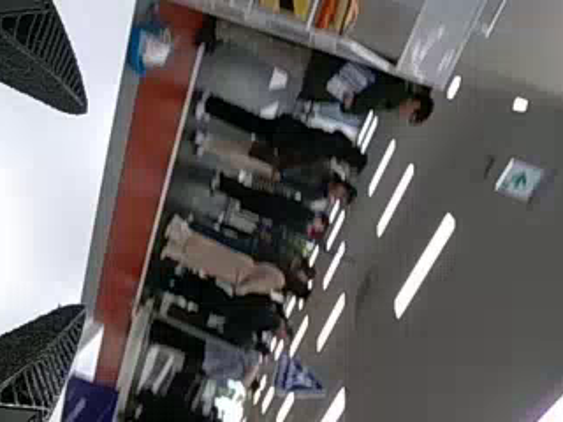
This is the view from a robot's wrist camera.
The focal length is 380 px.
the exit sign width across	0.25 metres
